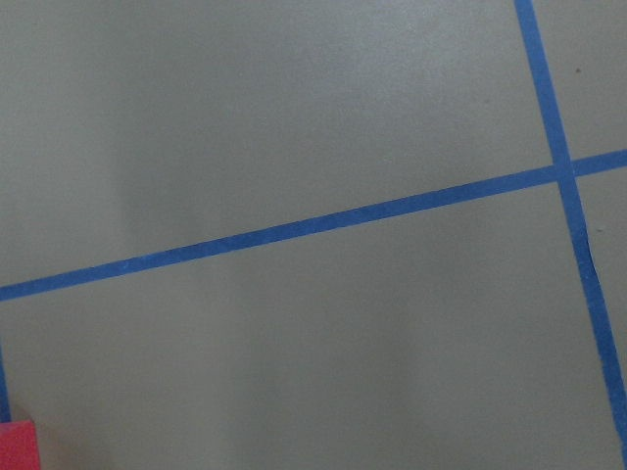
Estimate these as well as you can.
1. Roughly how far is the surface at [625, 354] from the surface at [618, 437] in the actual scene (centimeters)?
Straight line: 5 cm.
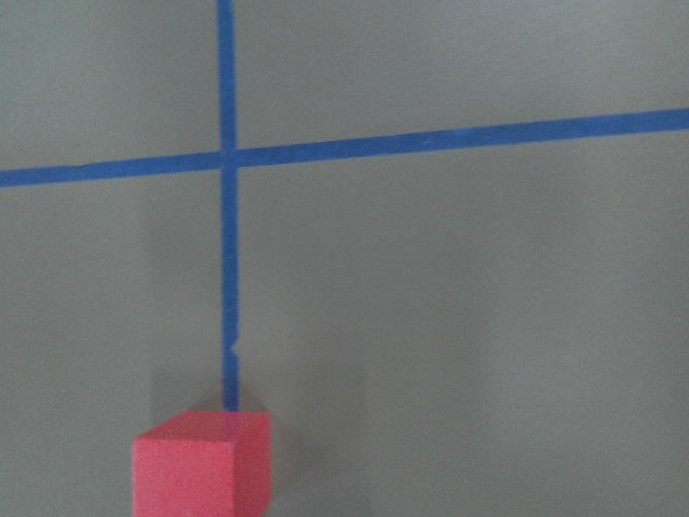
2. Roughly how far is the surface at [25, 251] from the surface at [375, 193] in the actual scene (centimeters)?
Straight line: 22 cm.
